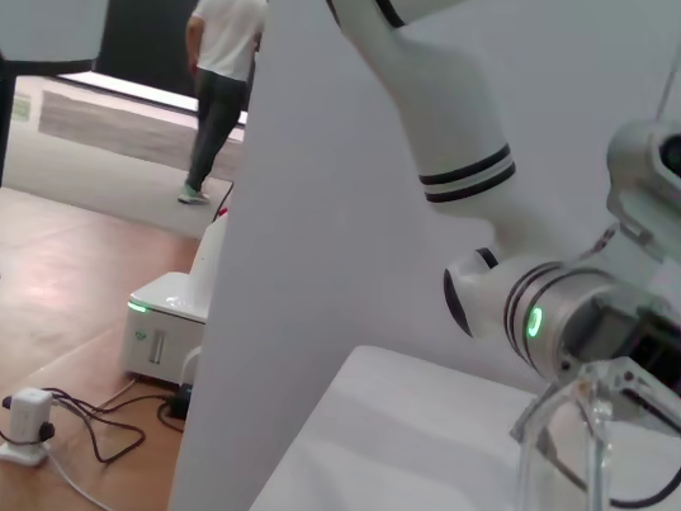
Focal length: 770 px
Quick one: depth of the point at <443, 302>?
74.7cm
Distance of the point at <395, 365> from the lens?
71.4cm
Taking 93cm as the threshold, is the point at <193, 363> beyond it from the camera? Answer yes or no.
Yes
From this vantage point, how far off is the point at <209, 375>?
80.0cm
